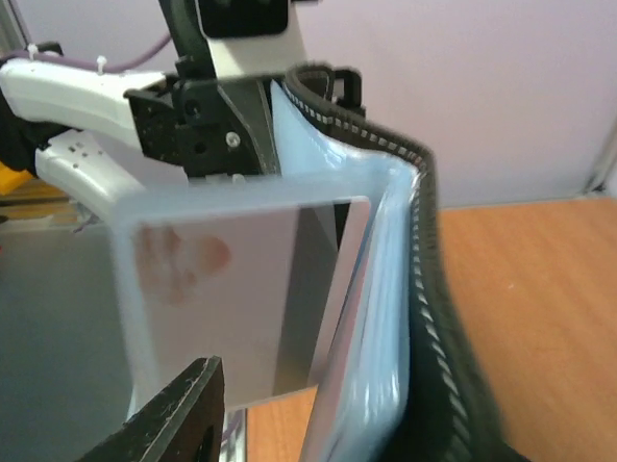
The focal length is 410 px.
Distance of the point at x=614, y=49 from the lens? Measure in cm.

69.2

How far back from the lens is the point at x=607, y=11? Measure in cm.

65.2

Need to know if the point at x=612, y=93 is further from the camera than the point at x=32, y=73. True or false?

True.

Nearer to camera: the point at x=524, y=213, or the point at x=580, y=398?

point at x=580, y=398

